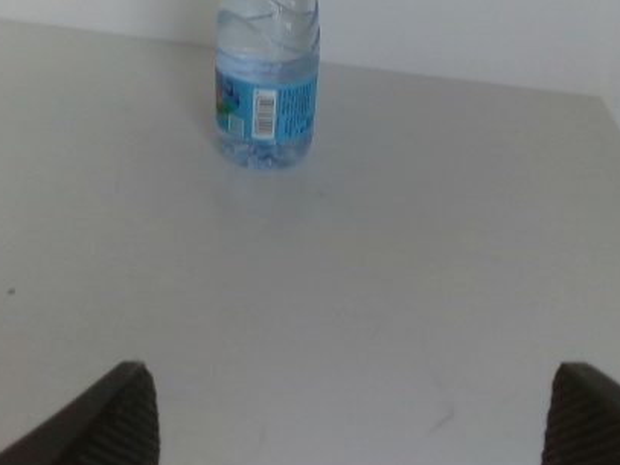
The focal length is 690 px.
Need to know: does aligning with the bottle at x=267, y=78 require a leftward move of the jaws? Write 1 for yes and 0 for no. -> 1
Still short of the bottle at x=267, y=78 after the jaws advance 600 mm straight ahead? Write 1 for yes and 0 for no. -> 0
